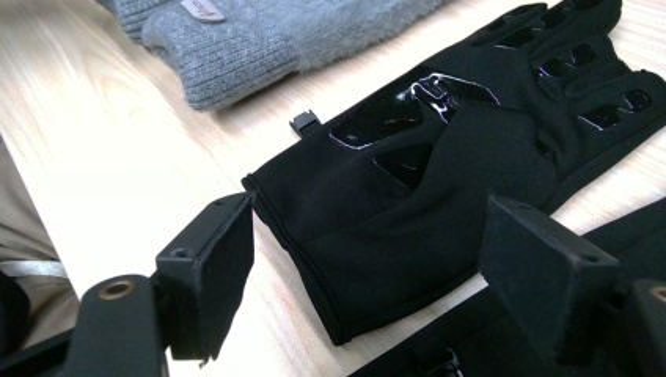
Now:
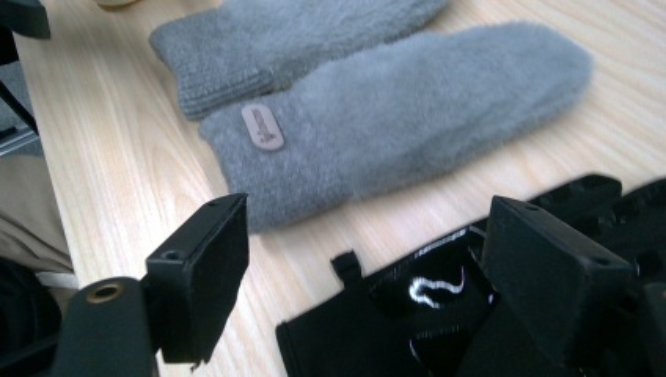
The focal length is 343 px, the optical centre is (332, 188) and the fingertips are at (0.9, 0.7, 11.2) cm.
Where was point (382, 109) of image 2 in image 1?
out of view
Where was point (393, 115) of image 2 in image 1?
out of view
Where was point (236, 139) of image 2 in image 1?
[176, 16]
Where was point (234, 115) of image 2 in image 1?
[174, 5]
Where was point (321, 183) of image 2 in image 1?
[266, 44]
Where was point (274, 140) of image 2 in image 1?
[214, 15]
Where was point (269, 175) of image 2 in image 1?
[213, 38]
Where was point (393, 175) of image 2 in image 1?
[335, 30]
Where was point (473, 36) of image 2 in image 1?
out of view
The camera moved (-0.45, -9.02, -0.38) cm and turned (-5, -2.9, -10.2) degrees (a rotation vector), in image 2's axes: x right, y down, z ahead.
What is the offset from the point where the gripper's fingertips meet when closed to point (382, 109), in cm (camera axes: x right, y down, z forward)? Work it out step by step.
Same point in image 1: out of view, so can't triangulate
Estimated depth ≈ 18.1 cm
Right of the camera = (x − centre x) × depth / focal length = (382 − 332) × 18.1 / 343 = 2.6 cm
Down from the camera = (y − centre y) × depth / focal length = (109 − 188) × 18.1 / 343 = -4.2 cm
From the fingertips = (right, down, depth) − fingertips = (2.6, -4.2, 18.1) − (0.9, 0.7, 11.2) = (1.7, -4.9, 6.9) cm
Between the fingers? no
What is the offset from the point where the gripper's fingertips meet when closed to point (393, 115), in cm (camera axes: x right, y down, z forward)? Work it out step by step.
Same point in image 1: out of view, so can't triangulate
Estimated depth ≈ 18.0 cm
Right of the camera = (x − centre x) × depth / focal length = (393 − 332) × 18.0 / 343 = 3.2 cm
Down from the camera = (y − centre y) × depth / focal length = (115 − 188) × 18.0 / 343 = -3.8 cm
From the fingertips = (right, down, depth) − fingertips = (3.2, -3.8, 18.0) − (0.9, 0.7, 11.2) = (2.3, -4.5, 6.8) cm
Between the fingers? no
